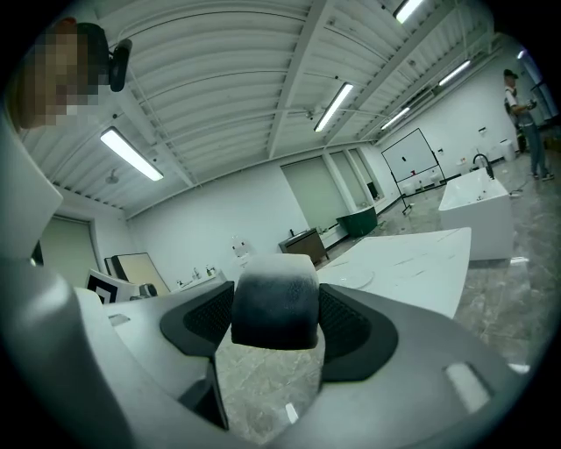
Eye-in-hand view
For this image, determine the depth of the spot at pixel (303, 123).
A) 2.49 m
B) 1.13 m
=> A
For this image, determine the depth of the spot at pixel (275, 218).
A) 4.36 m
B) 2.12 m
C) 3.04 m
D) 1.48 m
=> C
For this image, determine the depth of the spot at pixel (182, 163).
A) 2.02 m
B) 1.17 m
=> A
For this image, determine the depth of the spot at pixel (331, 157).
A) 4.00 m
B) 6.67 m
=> A
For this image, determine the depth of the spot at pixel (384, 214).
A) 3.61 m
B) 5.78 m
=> A
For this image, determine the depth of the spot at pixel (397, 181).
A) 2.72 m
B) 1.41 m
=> A
